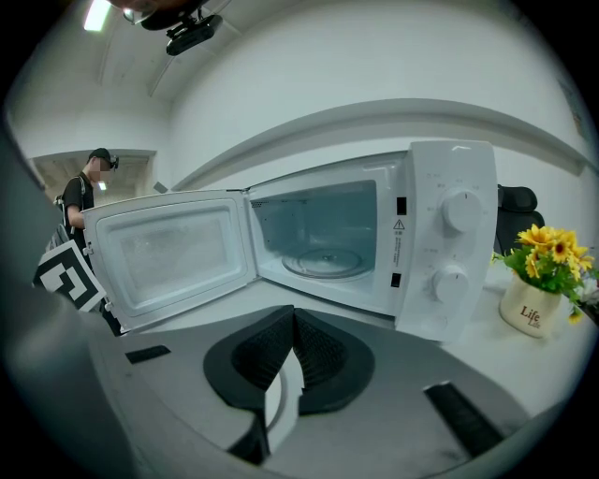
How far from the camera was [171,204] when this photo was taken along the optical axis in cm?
21.6

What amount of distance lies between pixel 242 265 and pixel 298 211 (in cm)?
28.0

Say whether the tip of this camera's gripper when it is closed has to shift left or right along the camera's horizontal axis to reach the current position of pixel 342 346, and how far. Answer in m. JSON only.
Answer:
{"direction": "right", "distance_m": 0.028}

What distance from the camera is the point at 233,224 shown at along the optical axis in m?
0.319

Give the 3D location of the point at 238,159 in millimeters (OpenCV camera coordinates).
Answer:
(-525, -698, 1112)

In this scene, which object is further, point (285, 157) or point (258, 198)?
point (285, 157)

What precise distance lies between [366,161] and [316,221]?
14.66 inches

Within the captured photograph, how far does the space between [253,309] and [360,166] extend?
0.322 m

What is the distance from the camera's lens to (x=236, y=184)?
3.908 feet

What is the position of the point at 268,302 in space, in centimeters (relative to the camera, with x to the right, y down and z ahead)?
(-6.4, 14.4, 29.3)

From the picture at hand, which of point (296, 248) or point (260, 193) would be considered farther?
point (296, 248)

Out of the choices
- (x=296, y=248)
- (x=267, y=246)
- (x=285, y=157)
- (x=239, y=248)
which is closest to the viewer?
(x=239, y=248)

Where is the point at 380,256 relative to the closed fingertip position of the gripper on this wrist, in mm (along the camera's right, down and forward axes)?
(126, -26, 76)

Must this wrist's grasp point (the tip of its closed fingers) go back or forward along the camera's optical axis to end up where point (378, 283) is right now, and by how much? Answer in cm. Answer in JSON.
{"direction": "forward", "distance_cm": 8.6}

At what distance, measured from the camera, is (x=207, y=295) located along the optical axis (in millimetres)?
276

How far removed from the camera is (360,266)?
31.5 centimetres

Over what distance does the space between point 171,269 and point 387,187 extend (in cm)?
40.3

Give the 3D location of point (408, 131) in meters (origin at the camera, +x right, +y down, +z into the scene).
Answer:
(0.632, -0.604, 0.562)

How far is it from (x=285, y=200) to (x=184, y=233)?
0.301 metres

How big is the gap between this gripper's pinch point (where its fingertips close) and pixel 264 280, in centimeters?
30.4

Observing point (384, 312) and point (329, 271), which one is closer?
point (384, 312)

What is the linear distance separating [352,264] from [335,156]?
73.6 centimetres

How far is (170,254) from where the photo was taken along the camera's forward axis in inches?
9.04

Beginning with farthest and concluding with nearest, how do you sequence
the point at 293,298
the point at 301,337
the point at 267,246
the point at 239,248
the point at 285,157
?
the point at 285,157, the point at 267,246, the point at 239,248, the point at 293,298, the point at 301,337

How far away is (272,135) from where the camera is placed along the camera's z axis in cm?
84.6

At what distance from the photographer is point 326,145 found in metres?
0.792

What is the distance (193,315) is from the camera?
24.0cm
